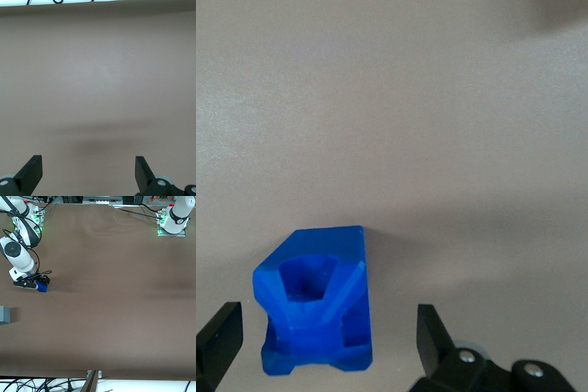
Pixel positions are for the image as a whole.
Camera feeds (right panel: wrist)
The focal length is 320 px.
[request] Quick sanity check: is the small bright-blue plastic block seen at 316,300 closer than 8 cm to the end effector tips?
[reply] yes
